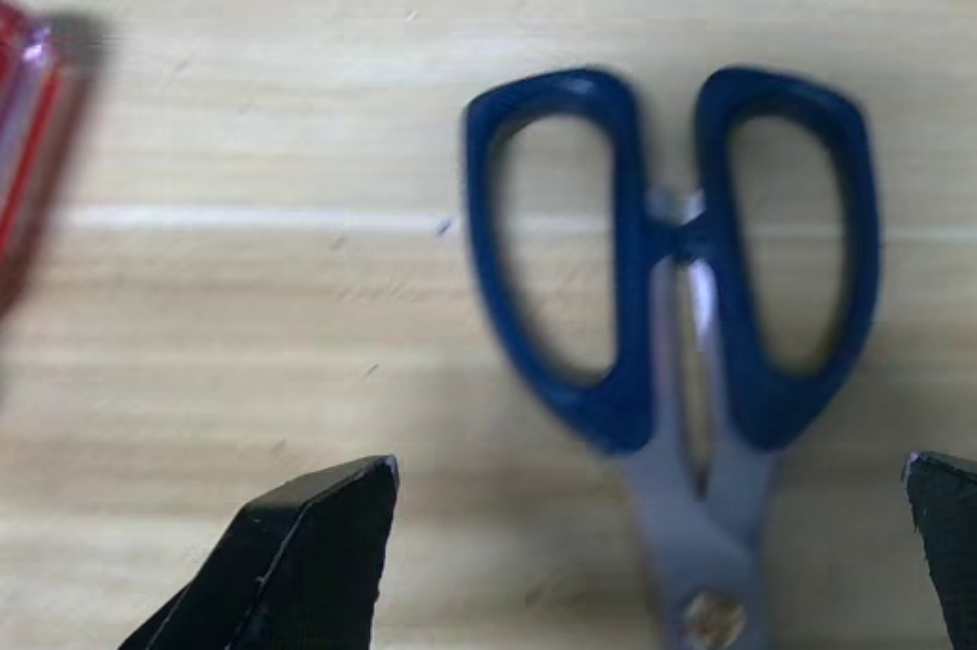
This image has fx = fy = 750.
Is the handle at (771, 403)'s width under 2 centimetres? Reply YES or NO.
NO

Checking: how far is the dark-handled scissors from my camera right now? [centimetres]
13.1 centimetres

